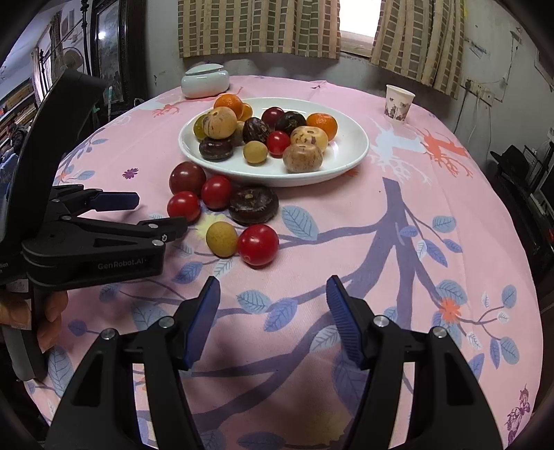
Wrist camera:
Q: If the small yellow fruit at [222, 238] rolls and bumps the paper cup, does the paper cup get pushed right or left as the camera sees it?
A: right
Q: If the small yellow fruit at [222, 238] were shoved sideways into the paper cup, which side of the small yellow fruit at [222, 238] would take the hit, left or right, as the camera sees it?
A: right
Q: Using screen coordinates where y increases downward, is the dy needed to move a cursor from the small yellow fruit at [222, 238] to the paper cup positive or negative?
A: negative
